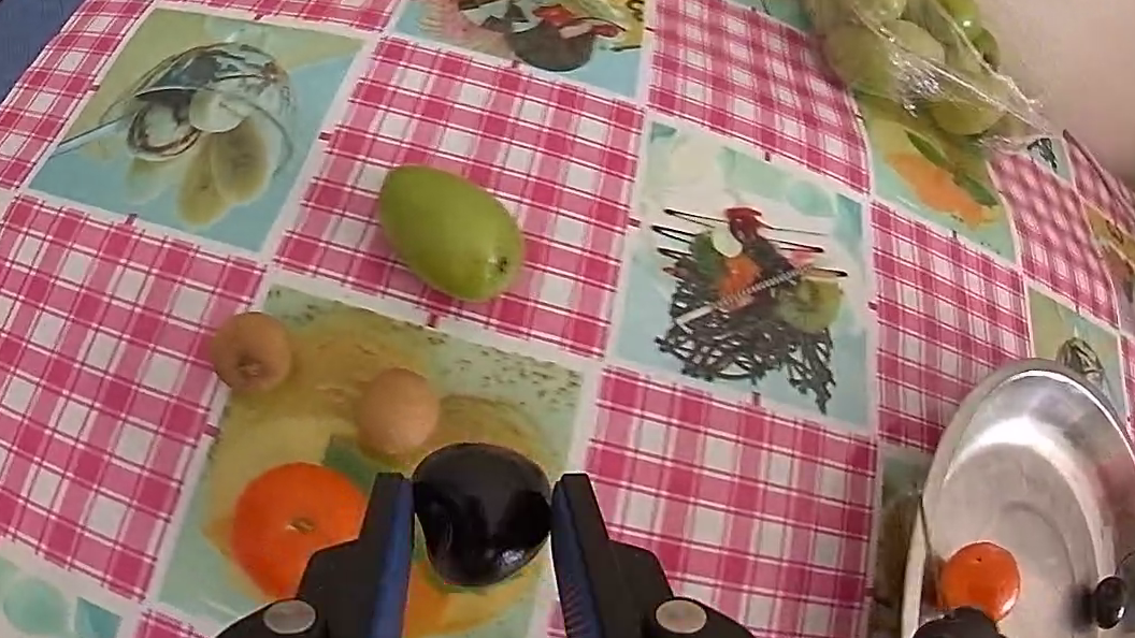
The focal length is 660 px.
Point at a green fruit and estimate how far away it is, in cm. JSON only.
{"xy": [457, 240], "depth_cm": 20.8}
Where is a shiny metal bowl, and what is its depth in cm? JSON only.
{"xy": [1036, 433], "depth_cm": 23.8}
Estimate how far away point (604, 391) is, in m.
0.227
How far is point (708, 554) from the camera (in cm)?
20.7
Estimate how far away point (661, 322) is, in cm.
24.2
